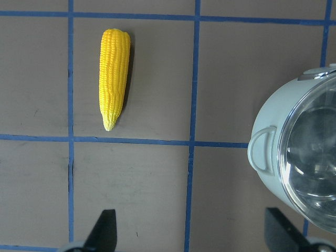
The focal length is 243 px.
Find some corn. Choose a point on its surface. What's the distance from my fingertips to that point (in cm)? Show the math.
Where the fingertips would meet: pixel (188, 214), depth ≈ 16.0 cm
Corn: pixel (114, 73), depth ≈ 42.7 cm
Ahead = object depth − fingertip depth = 42.7 − 16.0 = 26.7 cm
Right of the fingertips ≈ -11.0 cm
Down from the fingertips ≈ -15.0 cm
Distance = √(ahead² + right² + down²) = √(26.7² + (-11.0)² + (-15.0)²) = 32.5 cm
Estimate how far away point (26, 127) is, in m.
0.48
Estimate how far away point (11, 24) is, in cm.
46.2
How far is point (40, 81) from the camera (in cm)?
47.2
